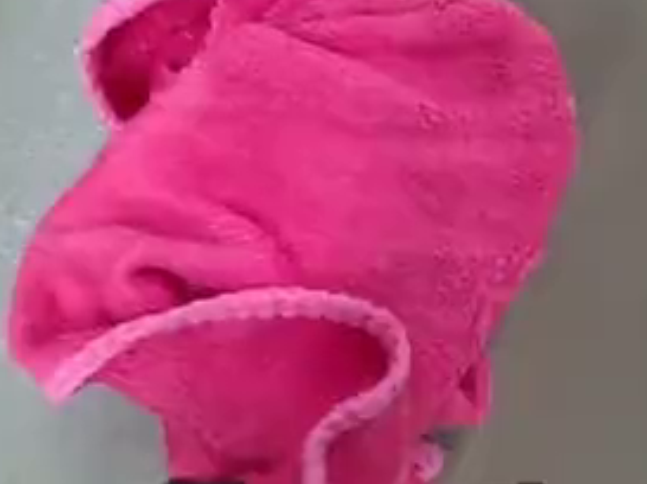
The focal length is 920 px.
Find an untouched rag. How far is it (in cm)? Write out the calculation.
Location: (285, 259)
Opposite edges: (35, 231), (487, 390)
Apparent size = sqrt((487 - 35)^2 + (390 - 231)^2) = 479 px
True size: about 9.5 cm
Distance = focal length * true size / apparent size = 920 * 9.5 / 479 = 18.2 cm
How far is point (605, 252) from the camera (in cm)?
21.3
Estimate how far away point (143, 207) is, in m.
0.170
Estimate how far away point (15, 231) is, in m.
0.201
